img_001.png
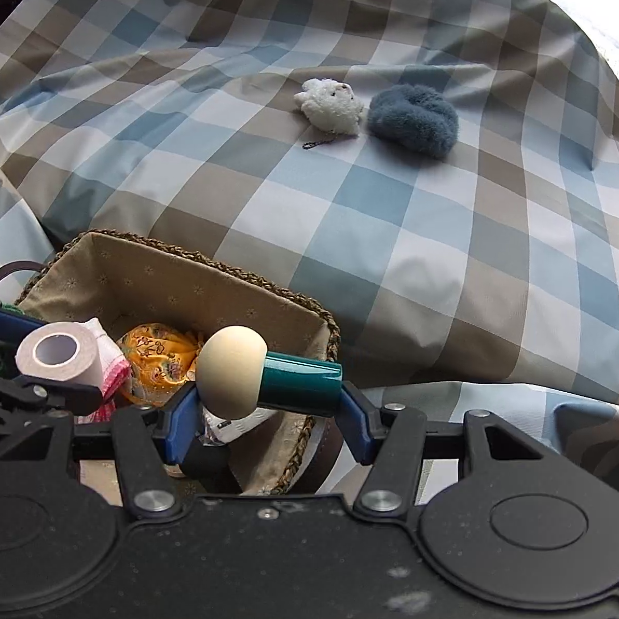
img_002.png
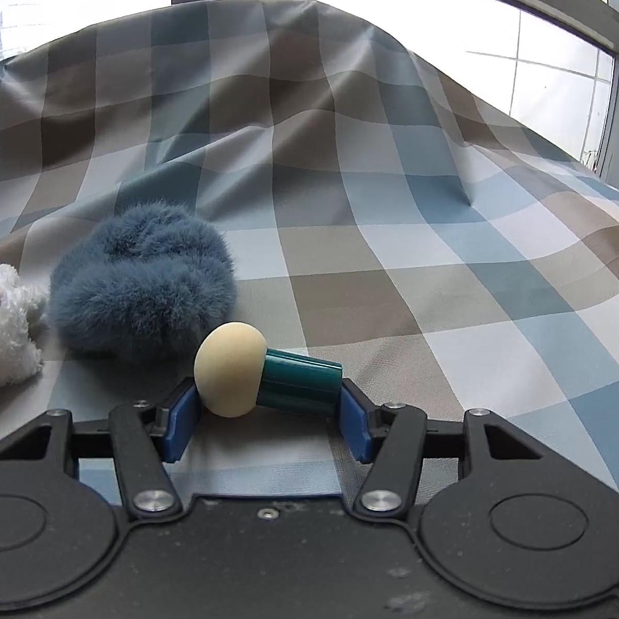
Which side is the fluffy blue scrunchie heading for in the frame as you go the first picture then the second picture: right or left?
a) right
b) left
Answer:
b)
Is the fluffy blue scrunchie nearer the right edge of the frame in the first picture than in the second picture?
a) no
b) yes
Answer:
b)
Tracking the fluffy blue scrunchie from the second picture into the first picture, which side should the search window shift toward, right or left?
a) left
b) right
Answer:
b)
